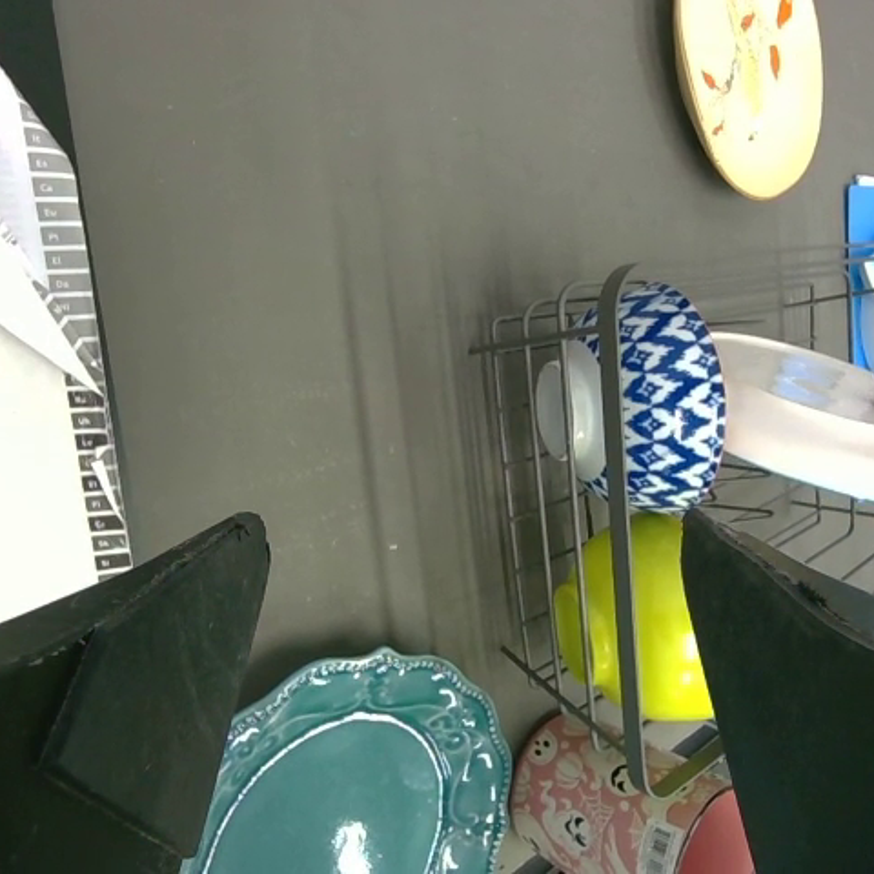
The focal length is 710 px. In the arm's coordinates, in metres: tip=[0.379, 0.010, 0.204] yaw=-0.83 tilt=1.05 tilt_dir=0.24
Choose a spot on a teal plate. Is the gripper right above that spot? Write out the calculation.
Teal plate: pixel (370, 765)
Going straight down, the gripper lands at: (190, 484)
Offset right in the picture ≈ 0.087 m
Offset up in the picture ≈ -0.143 m
Picture right, in the arm's axes = (cos(yaw), sin(yaw)) = (cos(-0.83), sin(-0.83)) = (0.675, -0.738)
Picture up, in the arm's axes = (-sin(yaw), cos(yaw)) = (0.738, 0.675)
Move = offset right × picture right + offset up × picture up = 0.087 × (0.675, -0.738) + (-0.143) × (0.738, 0.675) = (-0.047, -0.161) m
Target = tip + move = (0.379, 0.010) + (-0.047, -0.161) = (0.332, -0.151) m
Length of the move = √((-0.047)² + (-0.161)²) = 0.168 m
Lined up (within 0.02 m)? 0.168 ≥ 0.02, so no
